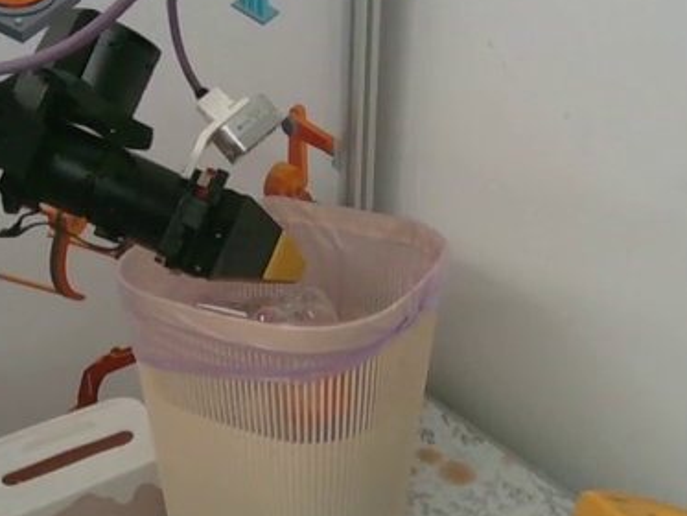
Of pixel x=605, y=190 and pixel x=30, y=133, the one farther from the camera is pixel x=605, y=190.
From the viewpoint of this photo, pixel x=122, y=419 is 74.2 cm away.
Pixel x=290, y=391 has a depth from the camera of 51.3 cm.
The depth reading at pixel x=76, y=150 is 43.8 cm.
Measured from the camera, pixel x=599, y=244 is 76.3 cm away.
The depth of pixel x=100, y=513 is 66.2 cm.
